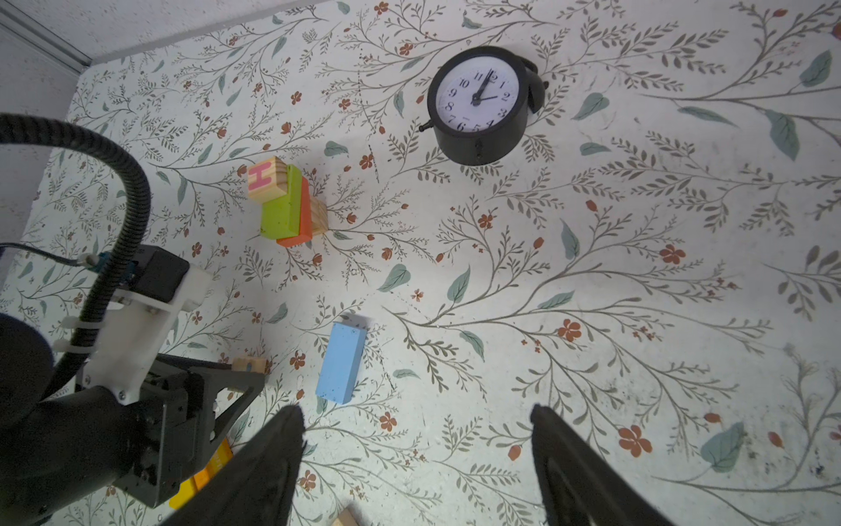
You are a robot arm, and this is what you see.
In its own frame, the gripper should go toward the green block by twelve centimetres to the left and one centimetre up.
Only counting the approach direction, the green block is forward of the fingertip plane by nineteen centimetres.
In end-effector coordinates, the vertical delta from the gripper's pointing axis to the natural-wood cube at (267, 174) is three centimetres up.
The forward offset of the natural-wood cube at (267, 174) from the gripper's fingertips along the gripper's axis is nineteen centimetres.
